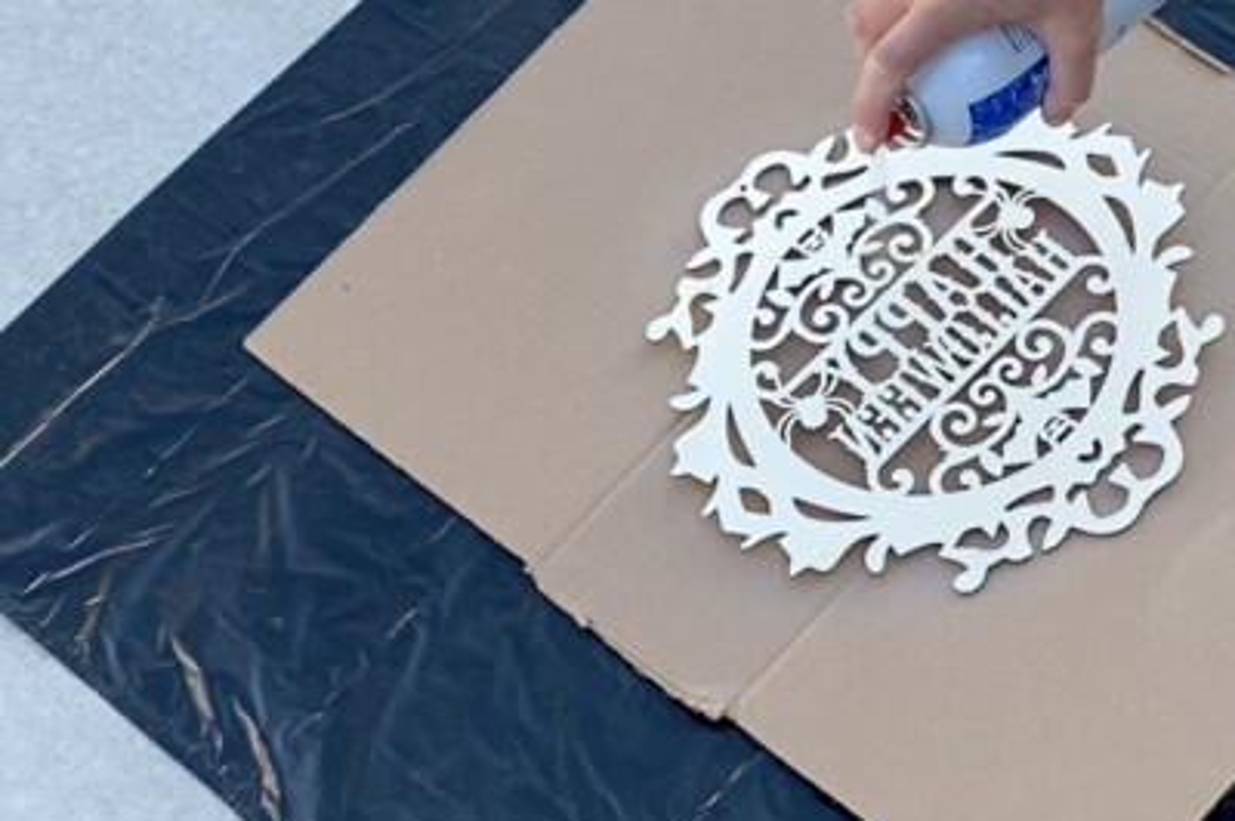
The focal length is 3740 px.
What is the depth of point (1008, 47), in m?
1.64
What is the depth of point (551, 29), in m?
2.00
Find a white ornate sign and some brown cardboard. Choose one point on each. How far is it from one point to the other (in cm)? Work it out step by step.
White ornate sign: pixel (940, 350), depth ≈ 186.9 cm
Brown cardboard: pixel (900, 658), depth ≈ 180.8 cm
Gap across the image ≈ 15.1 cm
Depth gap = 186.9 − 180.8 = 6.1 cm
Straight-line distance = √(gap across the image² + depth gap²) = √(15.1² + 6.1²) = 16.3 cm
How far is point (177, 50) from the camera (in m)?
2.03
